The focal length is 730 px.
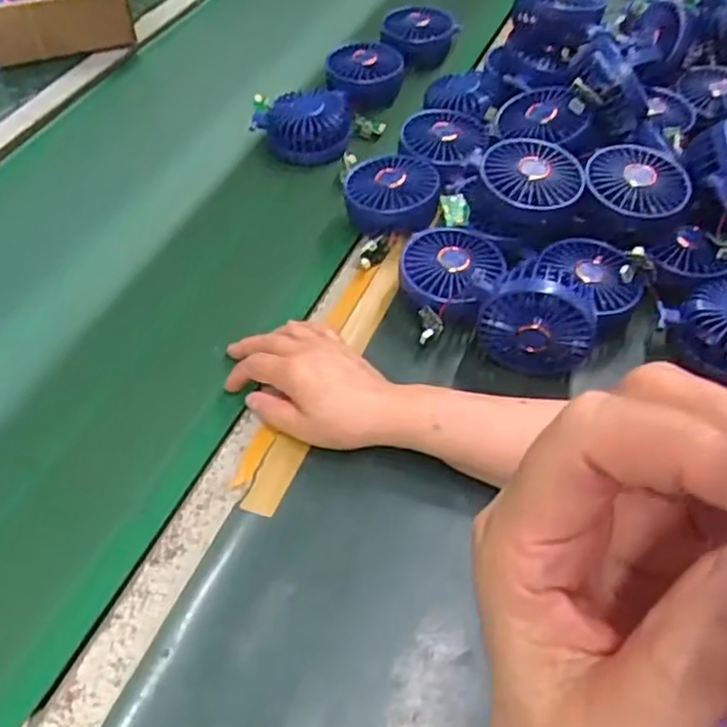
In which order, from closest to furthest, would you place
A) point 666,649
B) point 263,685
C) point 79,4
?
point 666,649 < point 263,685 < point 79,4

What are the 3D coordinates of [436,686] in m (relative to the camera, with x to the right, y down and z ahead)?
(0.045, 0.199, 0.453)

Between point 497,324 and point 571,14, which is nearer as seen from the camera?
point 497,324

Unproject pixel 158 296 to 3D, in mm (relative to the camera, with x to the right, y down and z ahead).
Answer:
(-184, -60, 660)

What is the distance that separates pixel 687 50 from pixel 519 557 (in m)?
0.794

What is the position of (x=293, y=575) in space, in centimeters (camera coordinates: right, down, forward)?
(-4.6, 14.0, 48.4)

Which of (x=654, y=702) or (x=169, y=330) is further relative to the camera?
(x=169, y=330)

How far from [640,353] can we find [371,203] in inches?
10.62

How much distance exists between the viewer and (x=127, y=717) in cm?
42.2

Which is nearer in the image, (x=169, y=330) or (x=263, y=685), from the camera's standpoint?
(x=263, y=685)

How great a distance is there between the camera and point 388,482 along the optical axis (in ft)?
1.717

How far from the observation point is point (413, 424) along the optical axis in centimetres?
51.1

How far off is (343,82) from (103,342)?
15.47 inches

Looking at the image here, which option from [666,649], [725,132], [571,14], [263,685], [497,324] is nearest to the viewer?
[666,649]

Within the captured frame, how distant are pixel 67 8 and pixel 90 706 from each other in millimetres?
759

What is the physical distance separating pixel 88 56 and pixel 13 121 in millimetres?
146

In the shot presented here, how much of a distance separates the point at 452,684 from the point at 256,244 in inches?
16.99

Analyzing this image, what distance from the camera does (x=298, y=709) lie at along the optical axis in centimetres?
44.0

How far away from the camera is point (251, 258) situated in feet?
2.294

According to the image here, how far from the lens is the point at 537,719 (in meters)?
0.176

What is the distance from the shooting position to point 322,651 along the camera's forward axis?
46.1 centimetres

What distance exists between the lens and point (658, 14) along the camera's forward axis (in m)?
0.849

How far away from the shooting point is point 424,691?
1.479ft
